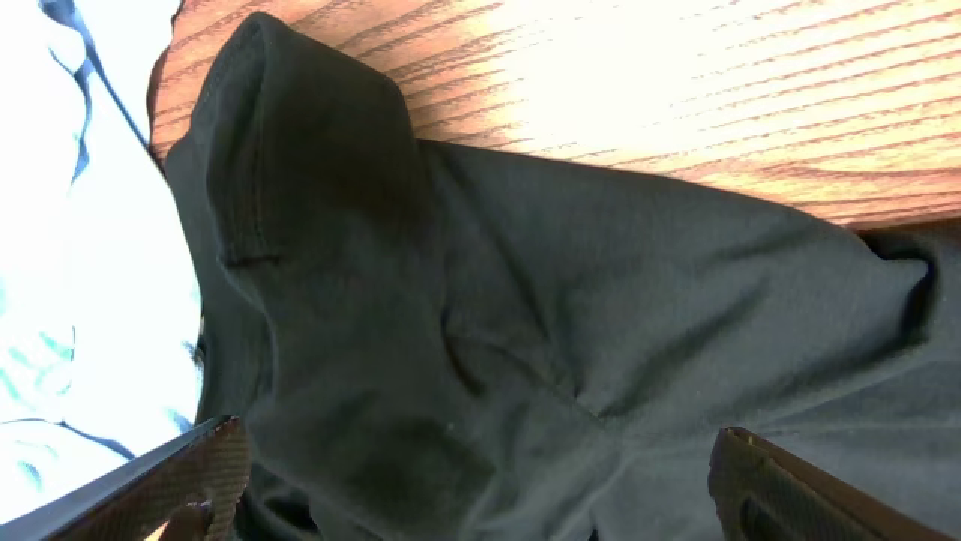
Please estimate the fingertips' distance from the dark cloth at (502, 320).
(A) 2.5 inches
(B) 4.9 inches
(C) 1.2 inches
B
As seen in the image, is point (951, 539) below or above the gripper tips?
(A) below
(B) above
A
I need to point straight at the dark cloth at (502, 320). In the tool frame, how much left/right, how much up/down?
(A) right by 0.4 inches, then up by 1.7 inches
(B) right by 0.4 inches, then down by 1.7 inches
B
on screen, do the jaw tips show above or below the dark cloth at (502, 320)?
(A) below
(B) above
A
